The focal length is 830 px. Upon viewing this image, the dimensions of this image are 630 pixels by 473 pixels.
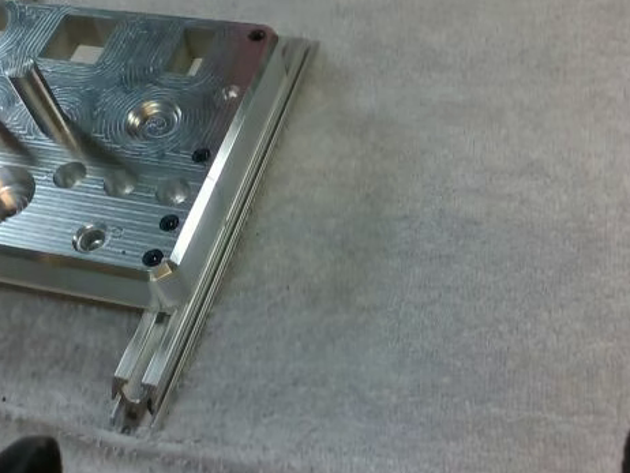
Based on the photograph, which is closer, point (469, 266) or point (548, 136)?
point (469, 266)

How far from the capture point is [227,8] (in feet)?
1.954

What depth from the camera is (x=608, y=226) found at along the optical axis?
45.1 centimetres

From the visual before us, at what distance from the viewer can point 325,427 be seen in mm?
404

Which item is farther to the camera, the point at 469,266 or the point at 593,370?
the point at 469,266

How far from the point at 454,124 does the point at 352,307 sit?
140 mm

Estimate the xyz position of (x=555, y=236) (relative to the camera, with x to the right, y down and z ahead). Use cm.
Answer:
(12.9, 0.0, 45.1)

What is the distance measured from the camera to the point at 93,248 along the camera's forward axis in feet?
1.383

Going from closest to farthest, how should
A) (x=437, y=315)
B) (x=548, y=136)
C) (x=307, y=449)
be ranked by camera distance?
(x=307, y=449) < (x=437, y=315) < (x=548, y=136)

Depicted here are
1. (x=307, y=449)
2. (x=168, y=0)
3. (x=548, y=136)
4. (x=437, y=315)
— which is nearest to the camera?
(x=307, y=449)

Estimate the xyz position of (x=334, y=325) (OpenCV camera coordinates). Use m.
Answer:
(0.010, 0.047, 0.436)

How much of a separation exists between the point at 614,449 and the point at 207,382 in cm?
19.7

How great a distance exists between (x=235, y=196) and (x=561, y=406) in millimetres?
203

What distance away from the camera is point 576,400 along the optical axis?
0.397m

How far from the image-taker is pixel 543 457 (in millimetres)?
383

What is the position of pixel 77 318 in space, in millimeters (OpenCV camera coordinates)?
(-132, 46, 459)

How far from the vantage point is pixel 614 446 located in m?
0.382

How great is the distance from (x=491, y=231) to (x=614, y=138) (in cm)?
9.6

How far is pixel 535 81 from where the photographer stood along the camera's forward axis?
519 mm

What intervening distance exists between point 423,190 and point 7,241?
22.9 centimetres

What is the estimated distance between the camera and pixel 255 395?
0.418 meters

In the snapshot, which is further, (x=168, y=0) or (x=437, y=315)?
(x=168, y=0)

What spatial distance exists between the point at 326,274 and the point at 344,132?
0.342 feet
